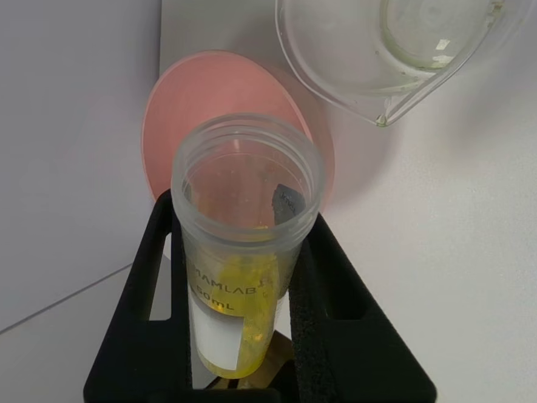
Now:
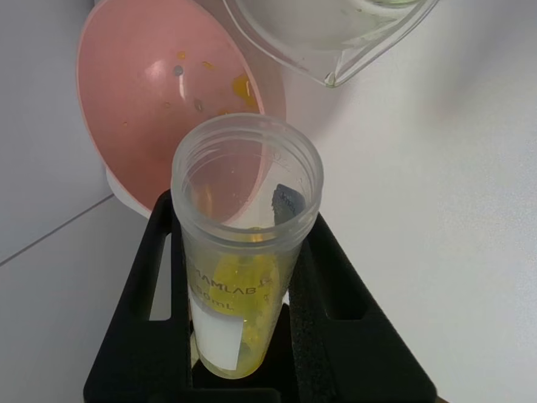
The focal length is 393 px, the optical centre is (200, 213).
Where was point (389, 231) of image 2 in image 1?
[443, 286]
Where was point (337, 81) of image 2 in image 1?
[387, 120]
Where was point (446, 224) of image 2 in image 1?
[505, 278]
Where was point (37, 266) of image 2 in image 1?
[83, 314]
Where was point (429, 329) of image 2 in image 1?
[497, 400]
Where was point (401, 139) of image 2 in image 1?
[450, 191]
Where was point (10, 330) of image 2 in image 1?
[50, 379]
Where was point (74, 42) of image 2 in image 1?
[140, 108]
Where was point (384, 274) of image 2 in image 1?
[440, 334]
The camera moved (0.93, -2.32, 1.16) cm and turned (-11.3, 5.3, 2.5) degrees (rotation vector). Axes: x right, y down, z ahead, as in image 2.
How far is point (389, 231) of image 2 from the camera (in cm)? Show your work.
In image 1: (443, 286)
Lens distortion: small
Without the rotation = (443, 286) rotated by (11.3, -5.3, -2.5) degrees = (393, 197)
Shift in y = 197 - 231 = -34 px
Pixels from centre = 197 - 213 = -16 px
Depth = (focal length × move down - pixels from centre × move ahead) / shift = (393 × (-2.32) - (-16) × 1.16) / (-34) = (-911.76 - (-18.56)) / (-34) = -893.2 / (-34) = 26.3 cm
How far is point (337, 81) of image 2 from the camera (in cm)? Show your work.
In image 1: (387, 120)
Lens distortion: small
Without the rotation = (387, 120) rotated by (11.3, -5.3, -2.5) degrees = (349, 31)
Shift in y = 31 - 81 = -50 px
Pixels from centre = 31 - 213 = -182 px
Depth = (focal length × move down - pixels from centre × move ahead) / shift = (393 × (-2.32) - (-182) × 1.16) / (-50) = (-911.76 - (-211.12)) / (-50) = -700.64 / (-50) = 14.0 cm
